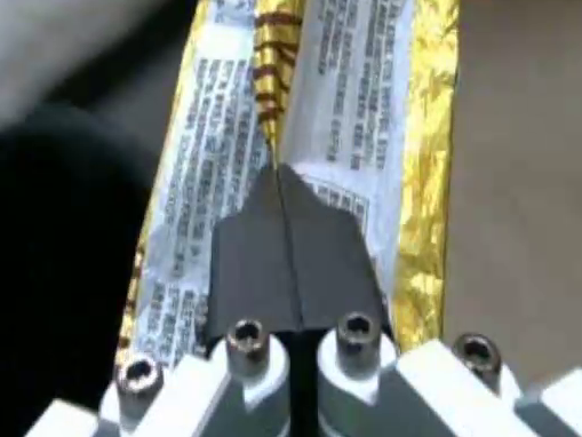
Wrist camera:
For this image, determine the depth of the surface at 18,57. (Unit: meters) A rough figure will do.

0.69 m

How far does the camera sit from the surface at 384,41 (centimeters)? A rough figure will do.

17 cm

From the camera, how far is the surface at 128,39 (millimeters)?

858 mm

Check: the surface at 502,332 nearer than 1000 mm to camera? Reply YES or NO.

YES

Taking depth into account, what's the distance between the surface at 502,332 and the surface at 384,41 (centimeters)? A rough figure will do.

55 cm

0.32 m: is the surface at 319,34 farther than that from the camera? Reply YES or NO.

NO

